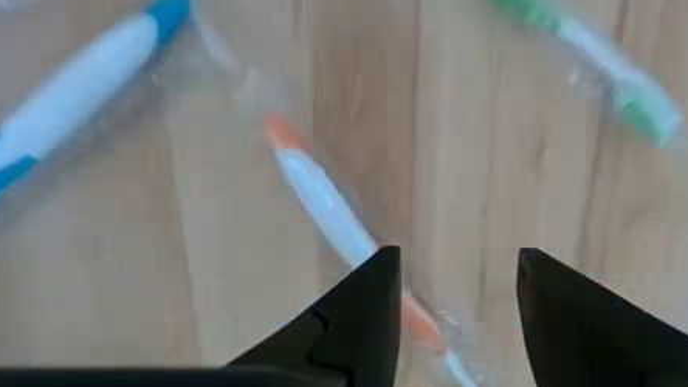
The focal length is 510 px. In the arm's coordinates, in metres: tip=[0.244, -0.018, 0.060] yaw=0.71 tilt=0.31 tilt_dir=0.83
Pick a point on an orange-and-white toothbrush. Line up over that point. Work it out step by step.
Orange-and-white toothbrush: pixel (321, 197)
Spot straight below the gripper: (378, 169)
Offset right in the image ≈ -0.021 m
Offset up in the image ≈ -0.009 m
Image right, in the arm's axes = (cos(yaw), sin(yaw)) = (cos(0.71), sin(0.71)) = (0.758, 0.652)
Image up, in the arm's axes = (-sin(yaw), cos(yaw)) = (-0.652, 0.758)
Move = offset right × image right + offset up × image up = -0.021 × (0.758, 0.652) + (-0.009) × (-0.652, 0.758) = (-0.010, -0.021) m
New position = tip + move = (0.244, -0.018) + (-0.010, -0.021) = (0.234, -0.039) m
Length of the move = √((-0.010)² + (-0.021)²) = 0.023 m
Already lined up (within 0.02 m)? 0.023 ≥ 0.02, so no
